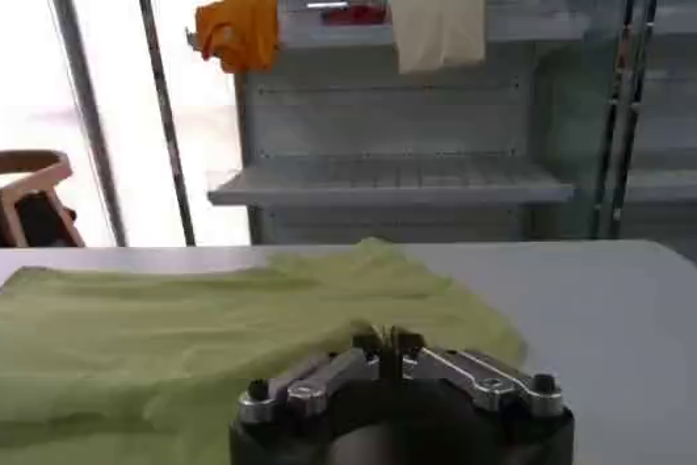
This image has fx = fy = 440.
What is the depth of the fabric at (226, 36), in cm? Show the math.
True span ≈ 18.4 cm
Edge pixels: (197, 36), (277, 36)
Span in pixels = 277 - 197 = 80 px
Distance from the camera = focal length × true span / span in pixels = 440 × 18.4 / 80 = 101.2 cm
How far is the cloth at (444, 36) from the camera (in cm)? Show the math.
True span ≈ 19.4 cm
Edge pixels: (395, 36), (485, 36)
Span in pixels = 485 - 395 = 90 px
Distance from the camera = focal length × true span / span in pixels = 440 × 19.4 / 90 = 94.8 cm
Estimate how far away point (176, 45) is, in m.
1.538
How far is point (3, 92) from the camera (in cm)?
169.4
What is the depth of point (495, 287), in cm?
43.9
